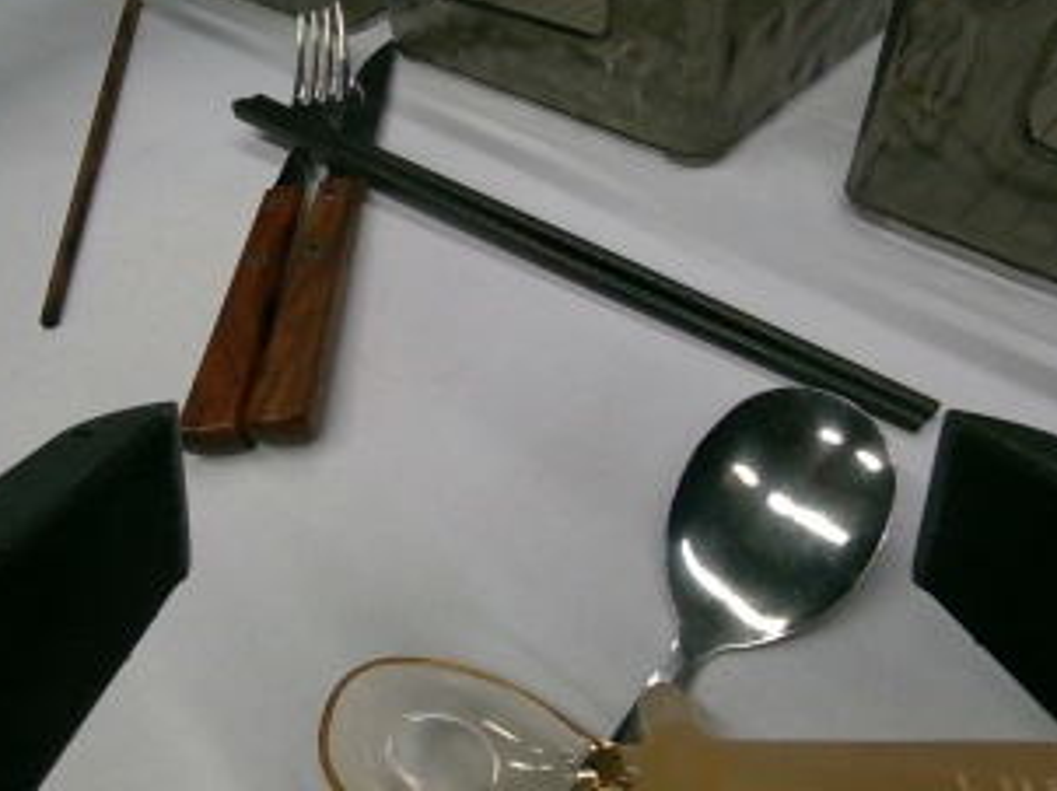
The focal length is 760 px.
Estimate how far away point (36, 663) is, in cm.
6.1
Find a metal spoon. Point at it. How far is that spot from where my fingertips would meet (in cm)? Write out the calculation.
Where the fingertips would meet: at (532, 415), depth ≈ 11.2 cm
Metal spoon: at (778, 519), depth ≈ 13.7 cm
Forward = object depth − fingertip depth = 13.7 − 11.2 = 2.5 cm
Right of the fingertips ≈ 4.7 cm
Down from the fingertips ≈ 2.0 cm
Straight-line distance = √(forward² + right² + down²) = √(2.5² + 4.7² + 2.0²) = 5.7 cm
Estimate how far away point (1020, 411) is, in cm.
15.6
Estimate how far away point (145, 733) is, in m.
0.140
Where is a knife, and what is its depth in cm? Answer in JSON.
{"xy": [288, 393], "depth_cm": 17.4}
